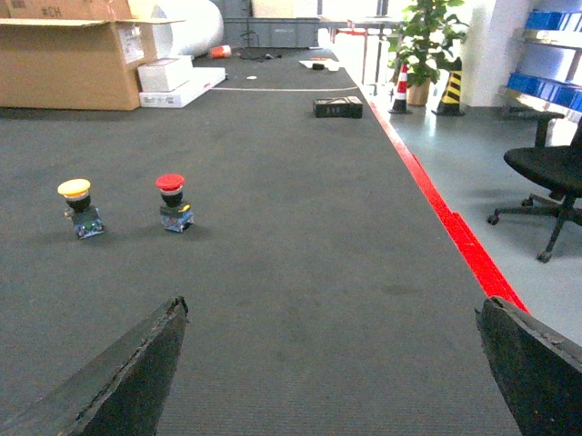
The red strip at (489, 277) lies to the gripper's right.
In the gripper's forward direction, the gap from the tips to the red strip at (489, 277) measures 0.293 m.
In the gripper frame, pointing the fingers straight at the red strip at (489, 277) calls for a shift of 0.229 m to the right and 0.217 m down.
